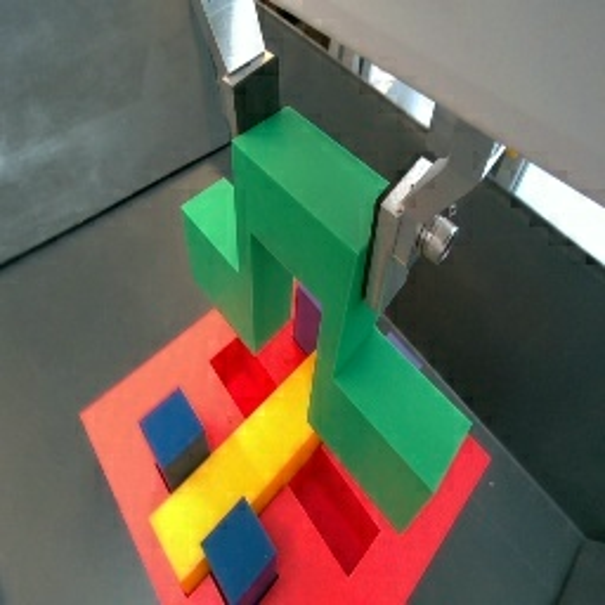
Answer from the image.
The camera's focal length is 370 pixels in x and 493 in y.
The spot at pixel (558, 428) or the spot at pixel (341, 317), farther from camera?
the spot at pixel (558, 428)
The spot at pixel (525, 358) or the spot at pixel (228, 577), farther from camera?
the spot at pixel (525, 358)
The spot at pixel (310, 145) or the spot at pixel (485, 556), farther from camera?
the spot at pixel (485, 556)
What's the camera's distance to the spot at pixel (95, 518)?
29.9 centimetres
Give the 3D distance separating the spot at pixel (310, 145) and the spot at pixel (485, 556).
30.2 centimetres
